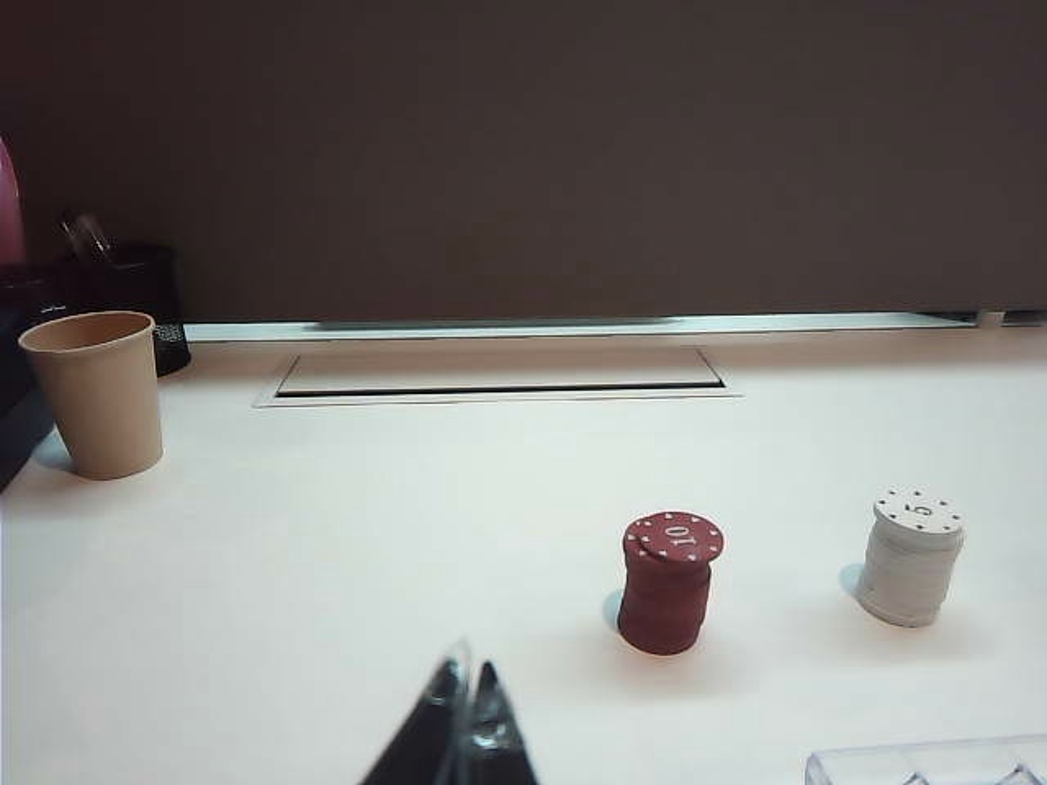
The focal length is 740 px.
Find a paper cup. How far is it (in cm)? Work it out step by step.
Position in the image: (97, 394)
Opposite edges: (85, 312), (95, 479)
Size in pixels = √((95 - 85)² + (479 - 312)²) = 167 px
True size ≈ 11.3 cm
Depth = focal length × true size / size in pixels = 740 × 11.3 / 167 = 50.1 cm
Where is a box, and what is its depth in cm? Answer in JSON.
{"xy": [933, 762], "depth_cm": 29.0}
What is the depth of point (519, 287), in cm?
70.7
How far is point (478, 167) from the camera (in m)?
0.656
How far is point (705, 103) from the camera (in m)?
0.645
